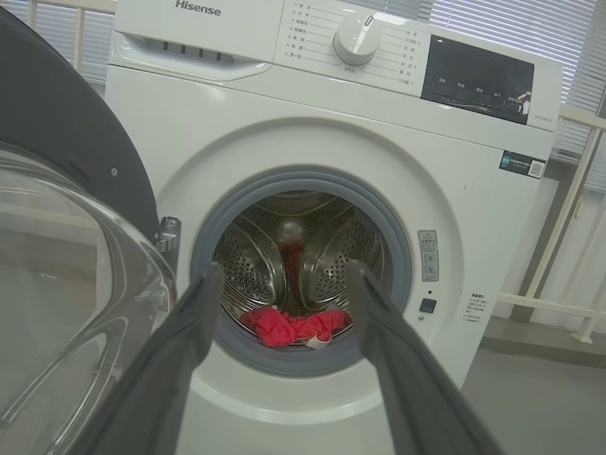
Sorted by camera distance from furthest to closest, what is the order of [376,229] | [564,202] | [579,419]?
[564,202]
[579,419]
[376,229]

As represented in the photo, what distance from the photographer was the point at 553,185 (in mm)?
1474

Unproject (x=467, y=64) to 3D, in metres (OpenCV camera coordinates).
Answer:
(0.211, -0.209, 0.411)

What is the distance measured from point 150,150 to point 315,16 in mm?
264

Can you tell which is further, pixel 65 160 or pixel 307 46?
pixel 307 46

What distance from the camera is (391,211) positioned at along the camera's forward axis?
17.79 inches

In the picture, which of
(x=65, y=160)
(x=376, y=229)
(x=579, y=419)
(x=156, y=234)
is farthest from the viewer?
(x=579, y=419)

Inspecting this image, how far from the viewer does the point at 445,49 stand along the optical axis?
406 millimetres

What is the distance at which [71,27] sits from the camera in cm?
105.0

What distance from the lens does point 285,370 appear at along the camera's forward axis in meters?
0.488

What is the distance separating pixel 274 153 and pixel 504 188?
31.8 cm

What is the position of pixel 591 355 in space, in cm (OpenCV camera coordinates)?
(136.0, 60.1, 143.7)

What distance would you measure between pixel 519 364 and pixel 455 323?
1.205 m

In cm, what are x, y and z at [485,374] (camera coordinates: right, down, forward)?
(71.7, 57.7, 120.4)

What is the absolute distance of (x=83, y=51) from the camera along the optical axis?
1.079 m

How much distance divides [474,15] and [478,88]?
4.209 feet

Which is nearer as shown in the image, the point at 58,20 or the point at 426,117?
the point at 426,117

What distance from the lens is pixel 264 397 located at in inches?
19.48

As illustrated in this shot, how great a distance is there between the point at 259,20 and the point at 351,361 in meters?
0.499

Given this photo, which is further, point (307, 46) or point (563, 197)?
point (563, 197)

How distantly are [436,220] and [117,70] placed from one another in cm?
46.7

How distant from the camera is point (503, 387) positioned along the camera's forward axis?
1.143m

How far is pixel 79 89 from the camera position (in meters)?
0.232
